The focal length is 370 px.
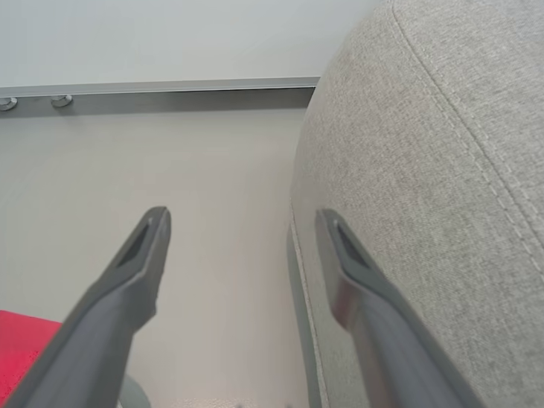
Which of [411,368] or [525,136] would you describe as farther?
[525,136]

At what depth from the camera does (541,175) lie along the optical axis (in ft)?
0.480

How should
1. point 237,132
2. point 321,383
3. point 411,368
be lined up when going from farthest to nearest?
point 237,132 > point 321,383 > point 411,368

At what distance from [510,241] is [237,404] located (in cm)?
33.3

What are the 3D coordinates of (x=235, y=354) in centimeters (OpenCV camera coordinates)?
(-4.1, 16.8, 41.2)

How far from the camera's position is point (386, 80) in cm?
21.6

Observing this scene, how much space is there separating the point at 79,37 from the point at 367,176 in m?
0.487

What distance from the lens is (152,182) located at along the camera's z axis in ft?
1.780

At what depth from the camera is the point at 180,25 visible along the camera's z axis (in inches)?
19.53

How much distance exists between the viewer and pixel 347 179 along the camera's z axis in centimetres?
22.8

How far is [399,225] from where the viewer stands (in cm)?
18.2

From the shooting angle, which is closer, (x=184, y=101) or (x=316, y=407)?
(x=316, y=407)

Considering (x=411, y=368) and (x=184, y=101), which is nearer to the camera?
(x=411, y=368)

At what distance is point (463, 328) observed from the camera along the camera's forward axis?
14.5 centimetres

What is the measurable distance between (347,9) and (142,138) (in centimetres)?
37.2

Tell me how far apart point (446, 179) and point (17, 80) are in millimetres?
628

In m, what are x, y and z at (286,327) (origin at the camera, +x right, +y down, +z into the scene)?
(0.016, 0.143, 0.434)

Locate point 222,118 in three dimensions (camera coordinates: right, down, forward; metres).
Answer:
(-0.086, -0.150, 0.634)

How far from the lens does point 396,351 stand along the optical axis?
0.069m

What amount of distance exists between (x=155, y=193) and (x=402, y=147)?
1.366 ft

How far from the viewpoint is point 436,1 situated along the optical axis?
22.8cm

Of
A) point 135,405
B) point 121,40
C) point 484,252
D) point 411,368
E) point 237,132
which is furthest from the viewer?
point 237,132
